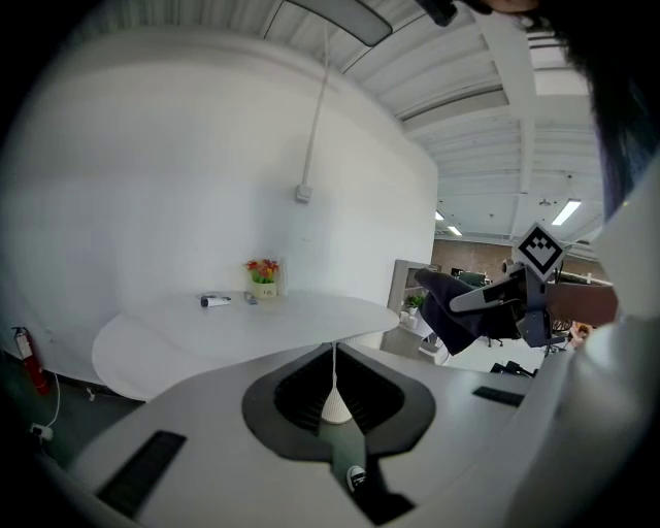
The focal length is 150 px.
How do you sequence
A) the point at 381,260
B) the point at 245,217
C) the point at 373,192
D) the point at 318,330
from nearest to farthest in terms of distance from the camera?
the point at 318,330
the point at 245,217
the point at 373,192
the point at 381,260

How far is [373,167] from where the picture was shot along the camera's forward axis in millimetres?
1125

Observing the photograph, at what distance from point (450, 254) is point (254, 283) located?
20.672 ft

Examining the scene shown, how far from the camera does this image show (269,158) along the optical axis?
28.00 inches

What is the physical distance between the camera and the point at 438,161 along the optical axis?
174.5 cm

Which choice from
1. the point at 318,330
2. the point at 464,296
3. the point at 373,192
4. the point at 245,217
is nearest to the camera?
the point at 464,296

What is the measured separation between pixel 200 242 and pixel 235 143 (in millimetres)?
532

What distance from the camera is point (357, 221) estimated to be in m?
1.113

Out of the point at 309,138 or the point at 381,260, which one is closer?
the point at 309,138

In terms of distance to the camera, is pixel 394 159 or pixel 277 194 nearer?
pixel 277 194

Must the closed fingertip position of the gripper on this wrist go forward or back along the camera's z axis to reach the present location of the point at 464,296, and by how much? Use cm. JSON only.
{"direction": "forward", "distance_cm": 8.7}

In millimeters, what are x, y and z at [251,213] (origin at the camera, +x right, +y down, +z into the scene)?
(-413, -272, 722)

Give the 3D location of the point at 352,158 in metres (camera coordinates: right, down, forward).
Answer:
(0.146, -0.795, 0.997)

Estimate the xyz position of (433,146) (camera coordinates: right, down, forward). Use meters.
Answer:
(1.315, -1.562, 1.511)

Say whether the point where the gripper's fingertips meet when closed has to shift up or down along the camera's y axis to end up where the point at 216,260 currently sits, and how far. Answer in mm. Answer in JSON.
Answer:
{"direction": "up", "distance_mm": 87}

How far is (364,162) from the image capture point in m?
1.064

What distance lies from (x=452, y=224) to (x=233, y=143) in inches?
206.60

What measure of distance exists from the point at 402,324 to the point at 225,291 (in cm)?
151.4

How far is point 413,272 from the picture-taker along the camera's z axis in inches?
56.89

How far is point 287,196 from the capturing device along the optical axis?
80.9 centimetres

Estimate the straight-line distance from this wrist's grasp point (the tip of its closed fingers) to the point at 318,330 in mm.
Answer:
462

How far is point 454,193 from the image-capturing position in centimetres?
241.4

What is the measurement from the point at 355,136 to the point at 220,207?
1065 millimetres

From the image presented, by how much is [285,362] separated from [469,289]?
0.287m

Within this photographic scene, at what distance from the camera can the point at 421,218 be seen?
1.644 meters

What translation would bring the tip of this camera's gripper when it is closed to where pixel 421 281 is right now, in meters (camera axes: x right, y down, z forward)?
(0.160, -0.027, 0.161)
